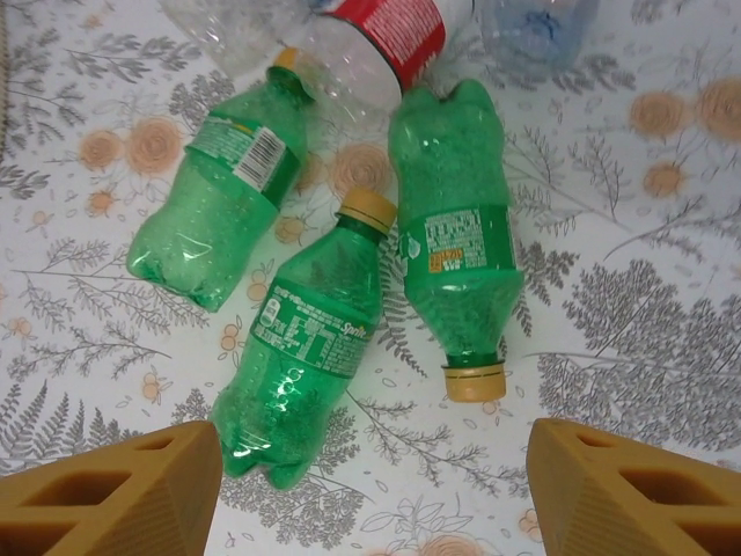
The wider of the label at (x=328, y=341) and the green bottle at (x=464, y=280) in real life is the green bottle.
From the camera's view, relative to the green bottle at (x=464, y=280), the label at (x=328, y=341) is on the left.
